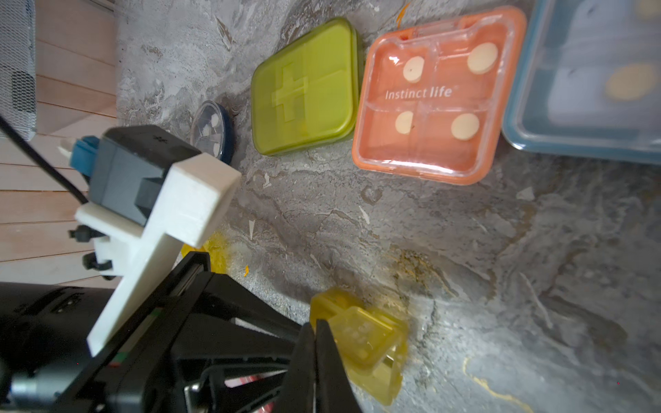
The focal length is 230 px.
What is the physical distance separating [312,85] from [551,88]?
118 millimetres

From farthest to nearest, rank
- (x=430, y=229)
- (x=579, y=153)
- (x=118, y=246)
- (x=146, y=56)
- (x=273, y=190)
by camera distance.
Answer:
1. (x=146, y=56)
2. (x=273, y=190)
3. (x=430, y=229)
4. (x=118, y=246)
5. (x=579, y=153)

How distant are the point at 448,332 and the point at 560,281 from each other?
0.054m

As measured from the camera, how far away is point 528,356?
0.346 feet

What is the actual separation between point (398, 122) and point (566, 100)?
63mm

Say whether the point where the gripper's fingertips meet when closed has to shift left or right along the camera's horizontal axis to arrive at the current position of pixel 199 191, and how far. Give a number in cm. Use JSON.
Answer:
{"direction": "left", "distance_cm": 4.5}

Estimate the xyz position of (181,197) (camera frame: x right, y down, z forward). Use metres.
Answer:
(-0.051, -0.002, 0.087)

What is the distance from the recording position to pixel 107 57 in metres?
0.577

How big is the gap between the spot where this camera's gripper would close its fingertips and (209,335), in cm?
5.5

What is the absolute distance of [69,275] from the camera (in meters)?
0.539

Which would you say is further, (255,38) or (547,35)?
(255,38)

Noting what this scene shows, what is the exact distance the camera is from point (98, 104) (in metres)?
0.568

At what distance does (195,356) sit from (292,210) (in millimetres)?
117

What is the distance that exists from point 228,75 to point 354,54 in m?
0.176

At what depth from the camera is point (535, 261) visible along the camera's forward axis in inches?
4.08

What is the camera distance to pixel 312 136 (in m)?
0.157

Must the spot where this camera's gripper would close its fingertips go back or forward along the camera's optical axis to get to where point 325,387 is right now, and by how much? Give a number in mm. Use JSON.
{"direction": "back", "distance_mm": 33}

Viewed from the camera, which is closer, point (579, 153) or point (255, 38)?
point (579, 153)

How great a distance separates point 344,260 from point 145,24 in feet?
1.820

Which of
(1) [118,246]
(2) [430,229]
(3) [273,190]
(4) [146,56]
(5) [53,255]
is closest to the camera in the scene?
(1) [118,246]

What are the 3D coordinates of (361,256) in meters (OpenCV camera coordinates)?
(0.030, 0.034, 0.158)

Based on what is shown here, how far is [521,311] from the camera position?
0.107 m

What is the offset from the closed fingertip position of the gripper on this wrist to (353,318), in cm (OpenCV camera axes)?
(2.1, 1.3, 4.3)

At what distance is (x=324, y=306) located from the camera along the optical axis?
0.479 feet

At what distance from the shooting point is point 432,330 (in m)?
0.131

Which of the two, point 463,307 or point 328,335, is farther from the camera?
point 463,307

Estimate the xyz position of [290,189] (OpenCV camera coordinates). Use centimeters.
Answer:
(-2.4, -1.1, 19.9)
